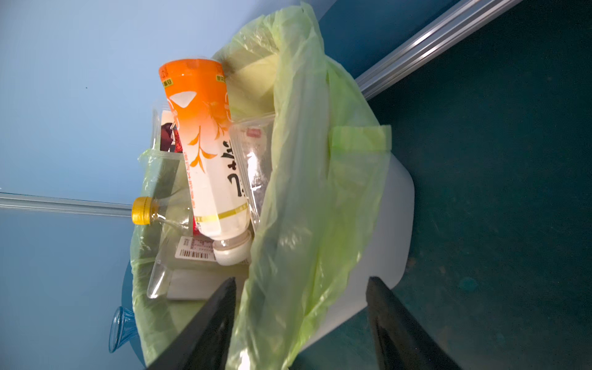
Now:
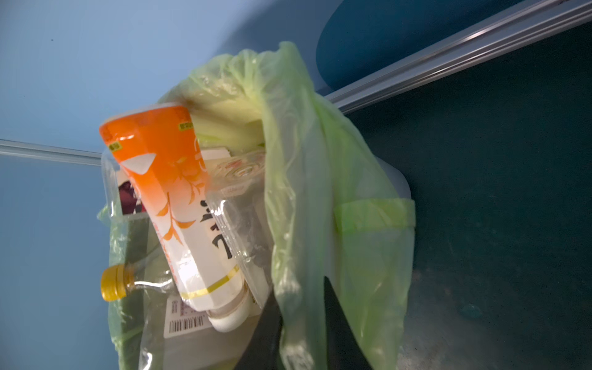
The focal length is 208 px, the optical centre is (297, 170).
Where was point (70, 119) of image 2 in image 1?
[86, 162]
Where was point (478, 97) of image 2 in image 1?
[431, 96]
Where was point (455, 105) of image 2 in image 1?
[415, 106]
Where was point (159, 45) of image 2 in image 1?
hidden
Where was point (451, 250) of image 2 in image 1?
[437, 229]
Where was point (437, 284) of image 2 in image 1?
[431, 265]
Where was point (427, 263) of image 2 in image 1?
[419, 247]
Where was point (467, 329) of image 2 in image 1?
[468, 303]
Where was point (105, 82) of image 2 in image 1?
[123, 120]
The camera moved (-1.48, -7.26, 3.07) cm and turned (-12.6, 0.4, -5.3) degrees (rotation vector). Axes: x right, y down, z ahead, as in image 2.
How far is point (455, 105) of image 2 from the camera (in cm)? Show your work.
In image 1: (415, 106)
Lens distortion: small
Corrected for the turn = (415, 106) rotated by (12.6, -0.4, 5.3) degrees = (432, 65)
Shift in y = 65 - 105 = -40 px
Pixels from centre = 65 - 170 = -105 px
Depth = (focal length * move down - pixels from centre * move ahead) / shift = (208 * (-7.26) - (-105) * 3.07) / (-40) = (-1510.08 - (-322.35)) / (-40) = -1187.73 / (-40) = 29.7 cm
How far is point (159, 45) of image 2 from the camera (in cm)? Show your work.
In image 1: hidden, so can't triangulate
Depth by eye: about 27.2 cm
